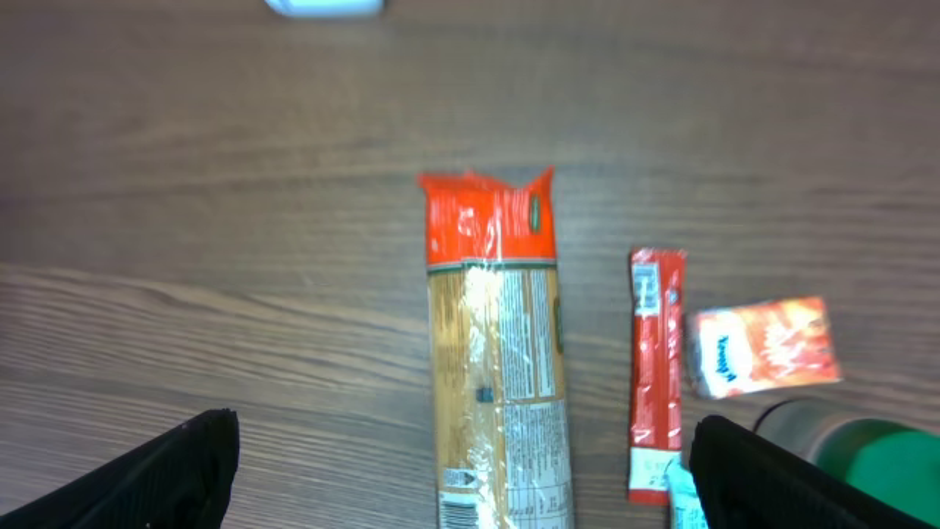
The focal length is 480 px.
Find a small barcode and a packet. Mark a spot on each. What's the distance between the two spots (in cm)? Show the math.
Small barcode: at (648, 269), depth ≈ 30.6 cm
Packet: at (761, 347), depth ≈ 27.7 cm
Gap in the image plane ≈ 7.2 cm
Depth gap = 30.6 - 27.7 = 2.9 cm
Distance = √(gap in the image plane² + depth gap²) = √(7.2² + 2.9²) = 7.8 cm
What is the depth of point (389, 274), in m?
0.327
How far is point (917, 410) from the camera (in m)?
0.292
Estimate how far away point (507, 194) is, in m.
0.289
